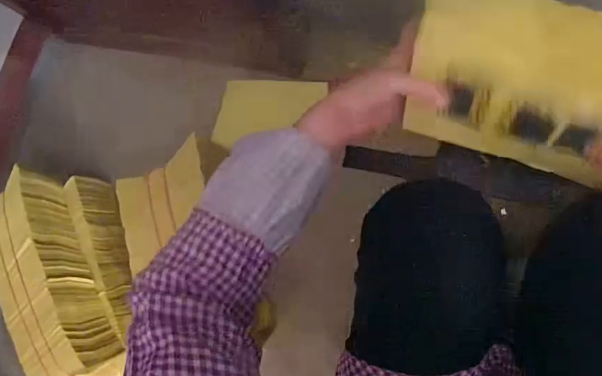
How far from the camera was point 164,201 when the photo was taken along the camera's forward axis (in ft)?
2.621

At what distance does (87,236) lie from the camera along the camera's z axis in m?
0.861

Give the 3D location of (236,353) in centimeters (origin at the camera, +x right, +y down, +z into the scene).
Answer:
(-5.4, 12.6, 31.6)

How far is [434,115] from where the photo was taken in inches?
15.02

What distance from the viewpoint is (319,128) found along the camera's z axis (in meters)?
0.376

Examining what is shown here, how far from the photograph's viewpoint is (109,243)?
914mm

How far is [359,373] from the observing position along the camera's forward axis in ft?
1.180

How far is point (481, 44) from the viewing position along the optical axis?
301 millimetres

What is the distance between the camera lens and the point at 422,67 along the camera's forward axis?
1.095 feet

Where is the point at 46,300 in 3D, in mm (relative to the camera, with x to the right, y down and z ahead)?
(-506, 218, 719)

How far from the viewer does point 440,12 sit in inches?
12.11
